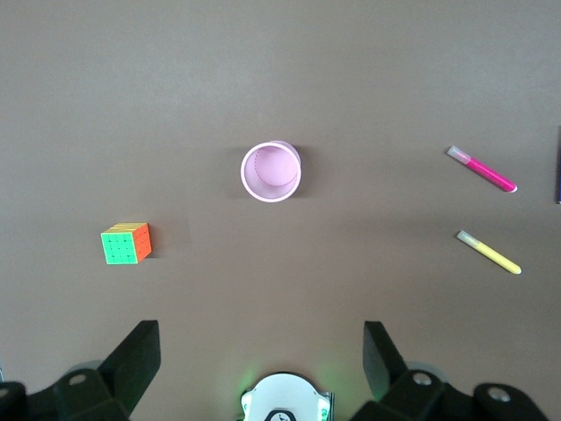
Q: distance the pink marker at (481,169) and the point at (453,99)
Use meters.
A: 0.125 meters.
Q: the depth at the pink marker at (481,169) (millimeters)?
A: 570 millimeters.
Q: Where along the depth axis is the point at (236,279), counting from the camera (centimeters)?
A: 67.6 centimeters.
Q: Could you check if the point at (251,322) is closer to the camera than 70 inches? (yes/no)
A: Yes.
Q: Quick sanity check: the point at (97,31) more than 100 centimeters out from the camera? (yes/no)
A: No.
